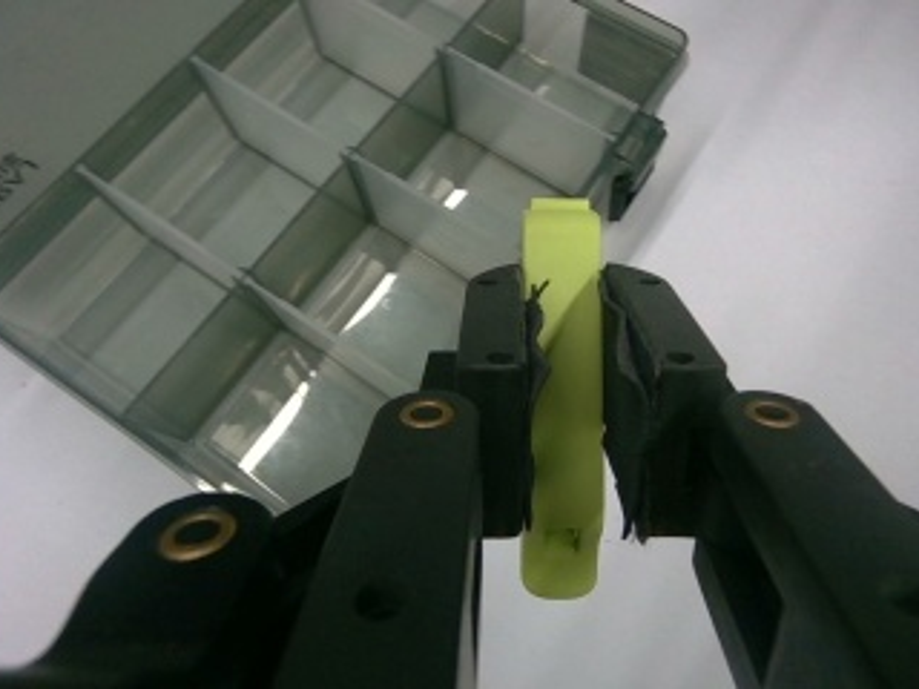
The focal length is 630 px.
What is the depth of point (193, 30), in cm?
24.9
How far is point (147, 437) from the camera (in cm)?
16.1
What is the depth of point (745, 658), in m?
0.067
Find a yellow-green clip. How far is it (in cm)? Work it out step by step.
Pixel: (564, 388)
Endpoints: (562, 598), (565, 199)
Size in pixels = √((565 − 562)² + (598 − 199)²) = 399 px
Actual size ≈ 6.3 cm
Depth = focal length × actual size ÷ size in pixels = 630 × 6.3 ÷ 399 = 9.9 cm
